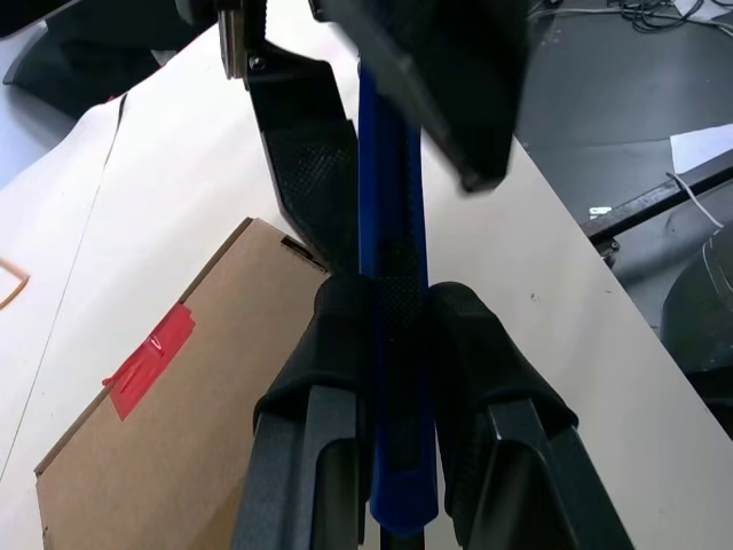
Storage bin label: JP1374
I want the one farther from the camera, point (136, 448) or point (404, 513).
Point (136, 448).
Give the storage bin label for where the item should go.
JP1374
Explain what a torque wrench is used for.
A torque wrench is used to tighten a bolt or nut to a specific torque.
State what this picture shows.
It shows a blue and black tool held between dark gripper fingers over a white table with a cardboard box on it.
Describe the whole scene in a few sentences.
Black gripper fingers hold a long blue and black tool that looks like a utility cutter above a white tabletop. A brown cardboard box with a piece of red tape on its edge lies on the table to the left. Beyond the table on the right is a grey floor with some cables and a sheet of paper.
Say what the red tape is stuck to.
The red tape is stuck on the edge of the brown cardboard box.
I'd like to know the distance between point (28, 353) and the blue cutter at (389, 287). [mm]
471 mm.
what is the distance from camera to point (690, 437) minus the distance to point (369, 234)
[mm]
52 mm.
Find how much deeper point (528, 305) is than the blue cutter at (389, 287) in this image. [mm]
119 mm.
